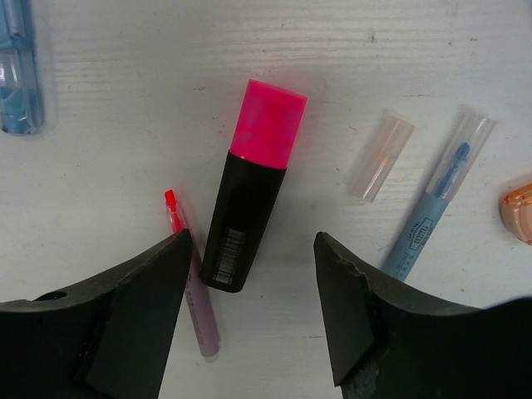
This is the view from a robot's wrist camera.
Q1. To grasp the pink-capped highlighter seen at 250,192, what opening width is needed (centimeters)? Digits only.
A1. 2.7

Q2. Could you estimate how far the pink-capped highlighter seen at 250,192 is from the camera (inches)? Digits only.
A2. 5.8

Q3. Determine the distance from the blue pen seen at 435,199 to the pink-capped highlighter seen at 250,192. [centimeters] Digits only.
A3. 8.5

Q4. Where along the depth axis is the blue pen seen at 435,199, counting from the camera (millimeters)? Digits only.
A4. 148

